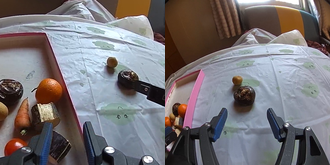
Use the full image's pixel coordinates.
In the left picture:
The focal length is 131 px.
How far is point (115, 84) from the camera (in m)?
0.25
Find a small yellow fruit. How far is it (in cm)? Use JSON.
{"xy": [111, 62], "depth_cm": 26.8}
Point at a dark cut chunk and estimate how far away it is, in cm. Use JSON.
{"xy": [59, 147], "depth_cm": 12.0}
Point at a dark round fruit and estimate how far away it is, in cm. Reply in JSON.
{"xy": [8, 88], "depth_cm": 16.6}
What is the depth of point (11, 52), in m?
0.25
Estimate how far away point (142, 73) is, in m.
0.29
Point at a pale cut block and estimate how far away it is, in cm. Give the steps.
Position in the image: (45, 114)
Edges: (32, 118), (58, 112)
Size in the image = sqrt((58 - 32)^2 + (118 - 112)^2) = 27 px
Actual size: about 3.1 cm
Distance = focal length * actual size / size in the image = 131 * 3.1 / 27 = 15.0 cm
